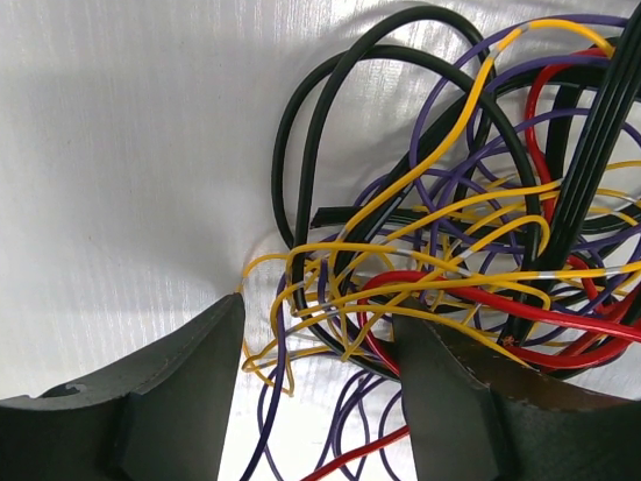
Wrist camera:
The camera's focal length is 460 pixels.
<question>Estimate the camera's range to point (235, 143). Answer in a sentence.</question>
<answer>It's about 12.8 cm away.</answer>
<question>Which is further off, point (454, 400) or point (223, 306)? Answer in a sentence.</question>
<answer>I'd go with point (223, 306).</answer>
<question>Pick the farther one: point (493, 51) or point (610, 241). Answer in a sentence.</question>
<answer>It's point (610, 241).</answer>
<question>the depth at point (410, 377)? Tell me briefly.</question>
<answer>Looks like 11.9 cm.</answer>
<question>Need depth of point (296, 196) from the camera. Answer in a sentence.</question>
<answer>It's roughly 13.8 cm from the lens.</answer>
<question>How distant is point (493, 51) from point (410, 377)? Answer in a sentence.</question>
<answer>My estimate is 8.4 cm.</answer>
